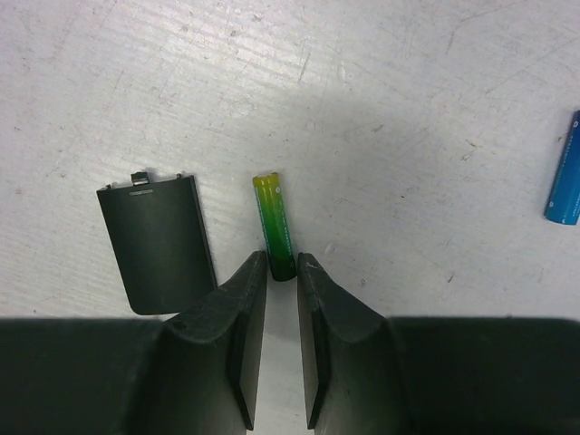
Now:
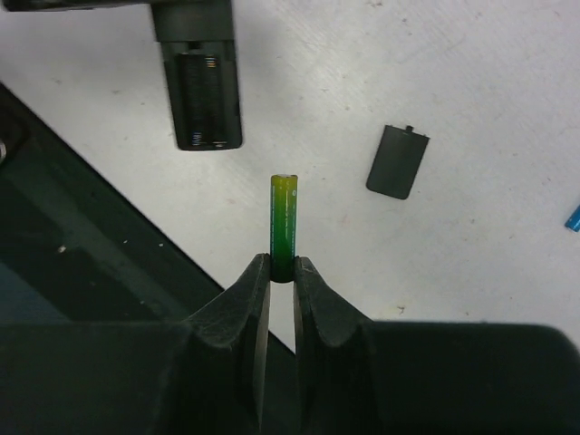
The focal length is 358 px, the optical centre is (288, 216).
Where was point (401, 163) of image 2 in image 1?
[163, 248]
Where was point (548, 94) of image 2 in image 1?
out of view
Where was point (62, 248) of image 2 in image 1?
out of view
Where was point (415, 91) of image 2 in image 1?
[114, 99]
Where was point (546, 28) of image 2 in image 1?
out of view
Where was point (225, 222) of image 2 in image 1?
out of view
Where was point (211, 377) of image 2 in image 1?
on the gripper
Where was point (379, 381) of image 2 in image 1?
on the gripper
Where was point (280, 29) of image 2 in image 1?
out of view
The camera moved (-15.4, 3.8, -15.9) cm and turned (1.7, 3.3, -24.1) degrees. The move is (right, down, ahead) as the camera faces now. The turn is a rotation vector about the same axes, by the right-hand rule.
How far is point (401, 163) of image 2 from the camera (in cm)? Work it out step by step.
Same point in image 1: (163, 248)
Lens distortion: small
Corrected for the turn = (163, 248) rotated by (-1.7, -3.3, 24.1) degrees = (135, 200)
Parallax in x = 135 − 401 = -266 px
Pixels from centre = 135 − 288 = -153 px
Depth = (focal length × move right − pixels from centre × move ahead) ÷ parallax = (358 × (-15.4) − (-153) × (-15.9)) ÷ (-266) = (-5513.2 − 2432.7) ÷ (-266) = -7945.9 ÷ (-266) = 29.9 cm
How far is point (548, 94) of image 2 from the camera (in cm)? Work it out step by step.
Same point in image 1: out of view, so can't triangulate
Depth ≈ 28.5 cm
